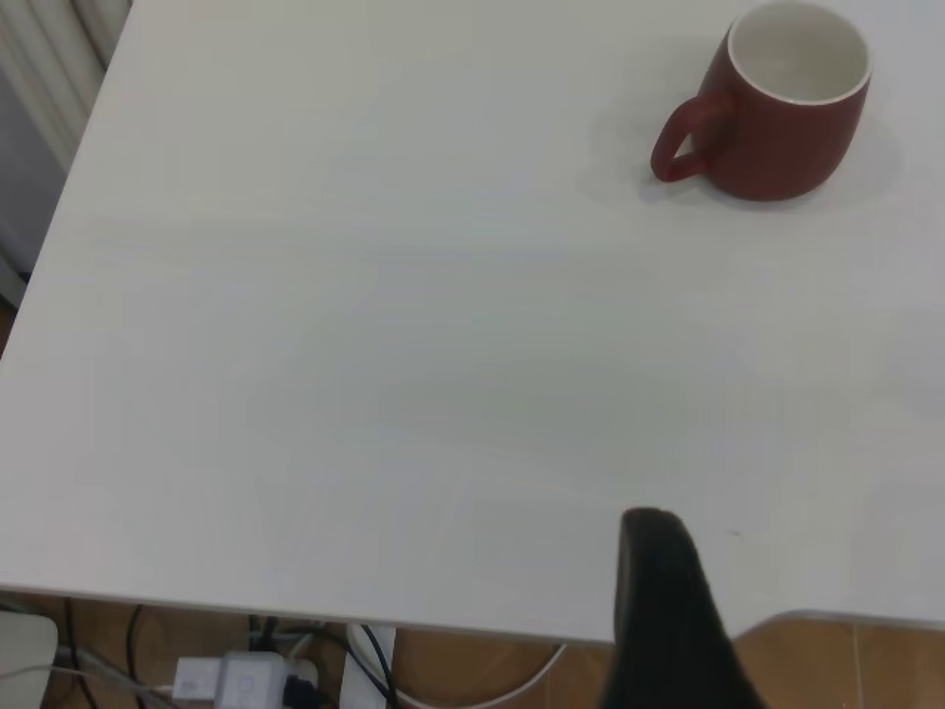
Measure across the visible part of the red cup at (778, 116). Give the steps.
True span ≈ 9.7 cm
Edge pixels: (708, 69), (842, 159)
Span in the image = √((842 - 708)² + (159 - 69)²) = 161 px
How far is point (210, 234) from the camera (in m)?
0.56
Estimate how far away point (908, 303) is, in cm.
52.8
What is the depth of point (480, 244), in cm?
55.1
